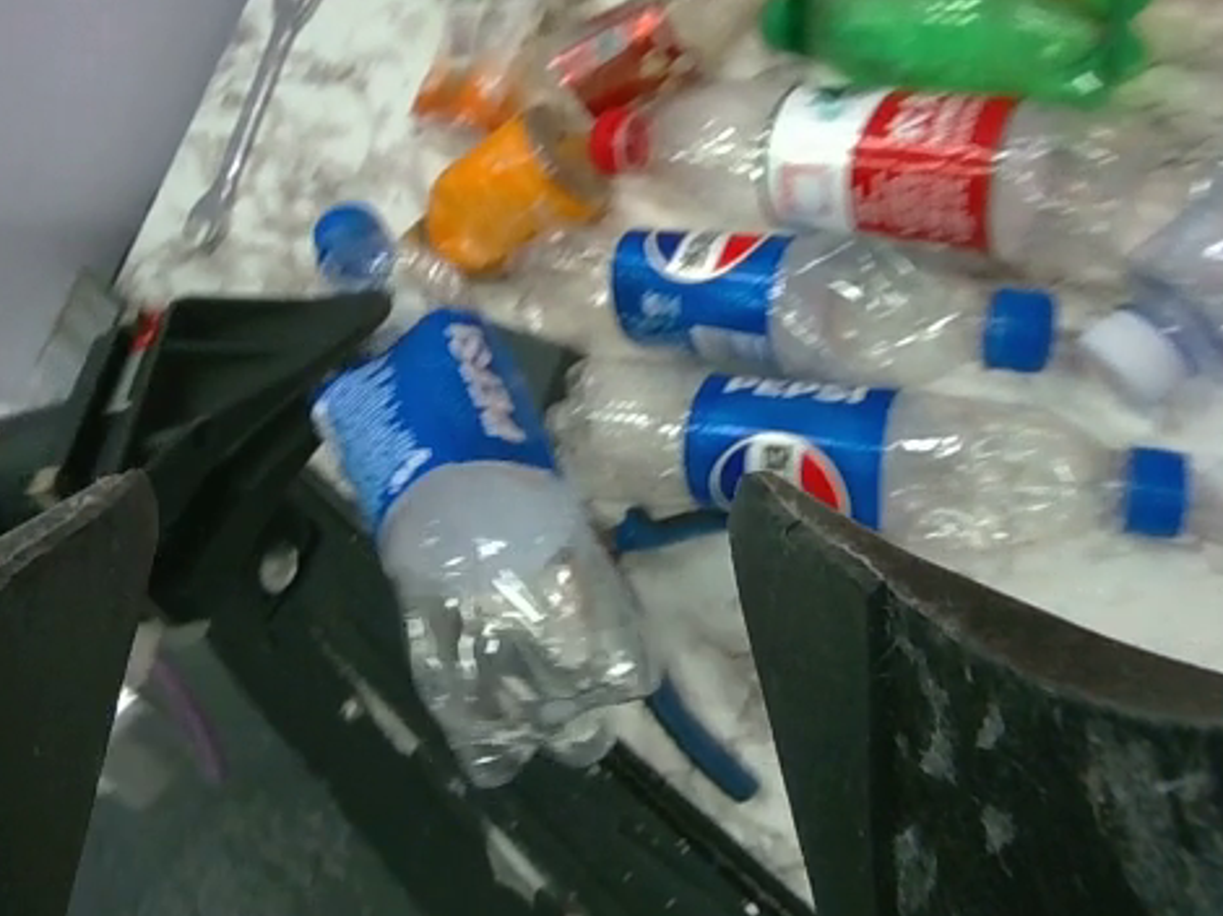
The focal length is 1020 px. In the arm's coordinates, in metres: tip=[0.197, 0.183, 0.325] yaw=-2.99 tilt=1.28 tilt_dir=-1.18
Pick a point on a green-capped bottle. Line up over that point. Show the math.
Green-capped bottle: pixel (919, 19)
Where the gripper would land: (982, 608)
Offset right in the image ≈ 0.025 m, ignoring height (the point only appears left of the landing spot because of the viewpoint)
Offset up in the image ≈ 0.220 m
Image right, in the arm's axes = (cos(yaw), sin(yaw)) = (cos(-2.99), sin(-2.99)) = (-0.989, -0.151)
Image up, in the arm's axes = (-sin(yaw), cos(yaw)) = (0.151, -0.989)
Move = offset right × image right + offset up × image up = 0.025 × (-0.989, -0.151) + 0.220 × (0.151, -0.989) = (0.008, -0.221) m
Goal = tip + move = (0.197, 0.183) + (0.008, -0.221) = (0.205, -0.038) m
Length of the move = √(0.008² + (-0.221)²) = 0.221 m
Lined up before the move (within 0.02 m)? 0.221 ≥ 0.02, so no
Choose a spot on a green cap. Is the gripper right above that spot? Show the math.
Green cap: pixel (787, 9)
Where the gripper would land: (982, 608)
Offset right in the image ≈ -0.032 m
Offset up in the image ≈ 0.264 m
Image right, in the arm's axes = (cos(yaw), sin(yaw)) = (cos(-2.99), sin(-2.99)) = (-0.989, -0.151)
Image up, in the arm's axes = (-sin(yaw), cos(yaw)) = (0.151, -0.989)
Move = offset right × image right + offset up × image up = -0.032 × (-0.989, -0.151) + 0.264 × (0.151, -0.989) = (0.072, -0.256) m
Goal = tip + move = (0.197, 0.183) + (0.072, -0.256) = (0.269, -0.073) m
Length of the move = √(0.072² + (-0.256)²) = 0.266 m
Lined up (within 0.02 m)? 0.266 ≥ 0.02, so no
